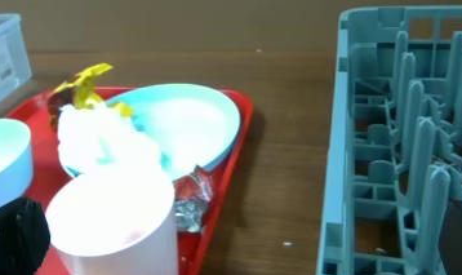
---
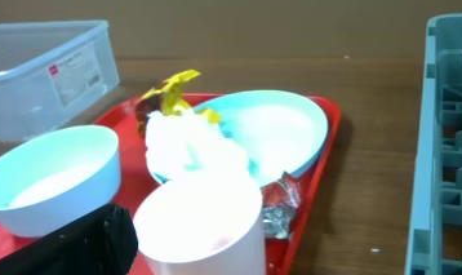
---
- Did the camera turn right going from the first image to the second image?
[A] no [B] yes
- [A] no
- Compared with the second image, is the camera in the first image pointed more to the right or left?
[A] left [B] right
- [B] right
